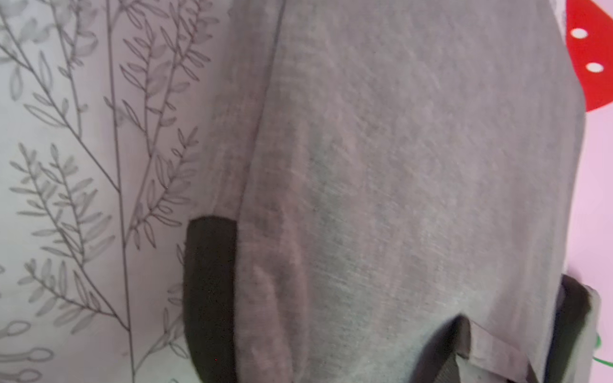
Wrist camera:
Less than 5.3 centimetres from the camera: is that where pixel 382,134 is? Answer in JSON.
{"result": false}

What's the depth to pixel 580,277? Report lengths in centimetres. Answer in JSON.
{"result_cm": 55.6}

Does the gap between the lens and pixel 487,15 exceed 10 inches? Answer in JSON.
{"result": false}

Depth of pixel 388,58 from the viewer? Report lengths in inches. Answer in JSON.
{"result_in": 4.4}

